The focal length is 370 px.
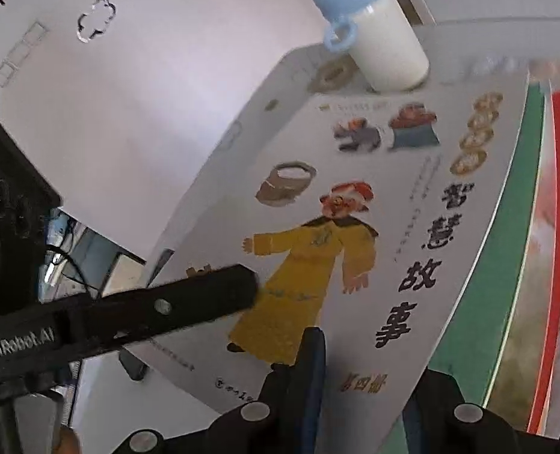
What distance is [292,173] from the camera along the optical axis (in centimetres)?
21.0

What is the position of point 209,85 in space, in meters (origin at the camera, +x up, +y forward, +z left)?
(0.564, 1.409, 0.304)

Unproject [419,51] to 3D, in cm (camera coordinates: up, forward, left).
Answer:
(16.8, 30.3, -12.3)

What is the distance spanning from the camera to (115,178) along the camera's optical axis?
1309mm

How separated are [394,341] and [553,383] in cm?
9.9

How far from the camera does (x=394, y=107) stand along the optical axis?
20.6 cm

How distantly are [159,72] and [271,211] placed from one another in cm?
130.4

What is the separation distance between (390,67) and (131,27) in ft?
4.042

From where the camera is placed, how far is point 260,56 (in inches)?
59.15

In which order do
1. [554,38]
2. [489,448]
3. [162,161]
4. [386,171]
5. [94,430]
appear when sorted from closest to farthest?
[489,448]
[386,171]
[554,38]
[94,430]
[162,161]

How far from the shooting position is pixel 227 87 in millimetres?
1458

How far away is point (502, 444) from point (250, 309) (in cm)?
11.3

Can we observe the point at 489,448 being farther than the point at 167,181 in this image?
No

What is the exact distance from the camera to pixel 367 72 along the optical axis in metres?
0.306

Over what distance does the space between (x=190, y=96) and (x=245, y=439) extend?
4.811 feet

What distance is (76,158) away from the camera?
1200 millimetres

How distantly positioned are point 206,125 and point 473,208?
143.8 centimetres

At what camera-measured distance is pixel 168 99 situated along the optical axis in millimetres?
1327

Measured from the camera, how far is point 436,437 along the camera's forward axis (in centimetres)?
6.7

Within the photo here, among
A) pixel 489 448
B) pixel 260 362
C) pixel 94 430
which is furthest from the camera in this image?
pixel 94 430

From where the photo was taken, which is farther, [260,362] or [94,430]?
[94,430]

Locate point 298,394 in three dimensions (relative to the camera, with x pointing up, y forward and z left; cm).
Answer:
(-4.1, 8.5, -0.3)
